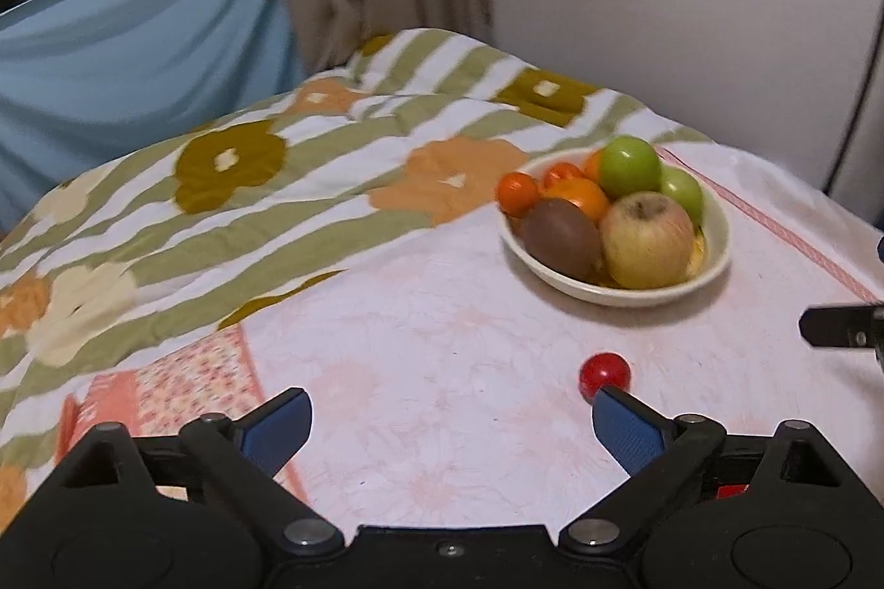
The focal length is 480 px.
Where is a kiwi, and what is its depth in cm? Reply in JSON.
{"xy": [558, 236], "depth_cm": 32.6}
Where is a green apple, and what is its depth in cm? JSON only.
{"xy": [630, 166], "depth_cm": 34.1}
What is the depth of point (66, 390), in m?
0.57
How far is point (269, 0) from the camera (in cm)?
121.6
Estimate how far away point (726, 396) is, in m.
0.28
